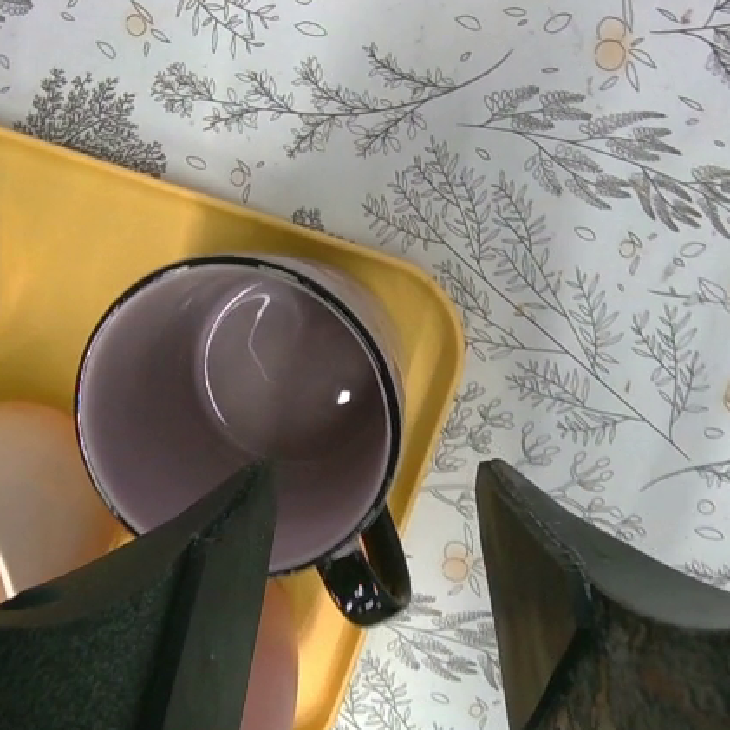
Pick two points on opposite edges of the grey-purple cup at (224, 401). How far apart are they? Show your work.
Actual size ≈ 8.7 cm
Edge pixels: (83, 358), (398, 455)
Apparent size = √((398 − 83)² + (455 − 358)²) = 330 px
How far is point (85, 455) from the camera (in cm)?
18.5
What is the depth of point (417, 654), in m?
0.289
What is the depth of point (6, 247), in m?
0.261
